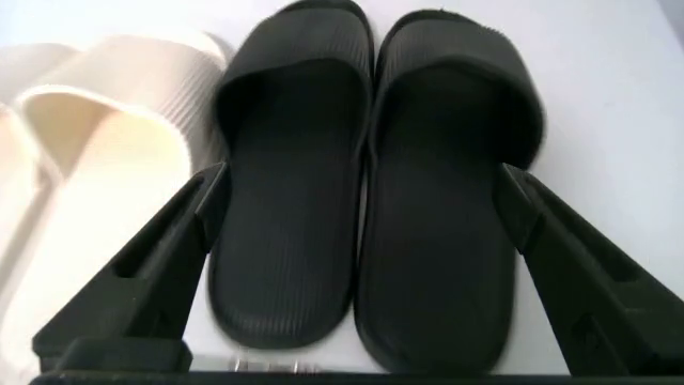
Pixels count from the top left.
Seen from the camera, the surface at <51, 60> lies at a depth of 36 centimetres.
